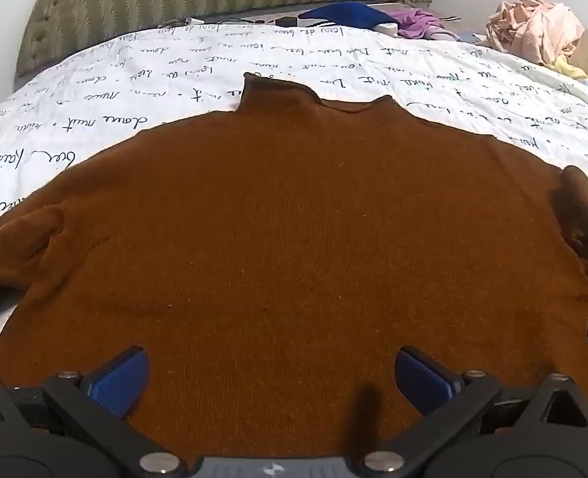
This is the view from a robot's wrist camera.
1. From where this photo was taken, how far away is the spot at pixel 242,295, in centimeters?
The depth is 20.1 cm.
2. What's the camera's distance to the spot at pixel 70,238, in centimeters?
Roughly 21.3 cm.
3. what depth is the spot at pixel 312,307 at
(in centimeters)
Looks like 19.9 cm.
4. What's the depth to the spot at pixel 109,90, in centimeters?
41.0 cm from the camera.
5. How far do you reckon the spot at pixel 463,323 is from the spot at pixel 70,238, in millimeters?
Around 240 mm.
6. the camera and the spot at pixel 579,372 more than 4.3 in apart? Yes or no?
yes
